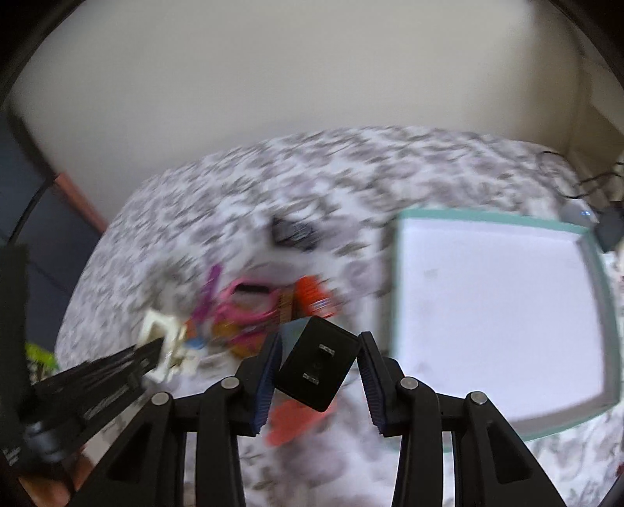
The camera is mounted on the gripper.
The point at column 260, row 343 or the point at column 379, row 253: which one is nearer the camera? The point at column 260, row 343.
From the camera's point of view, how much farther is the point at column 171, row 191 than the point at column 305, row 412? 13.5 inches.
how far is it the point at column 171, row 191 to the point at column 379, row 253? 21.8 inches.
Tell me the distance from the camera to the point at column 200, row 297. 11.6 inches.
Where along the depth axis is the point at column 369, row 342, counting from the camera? 4.1 inches.
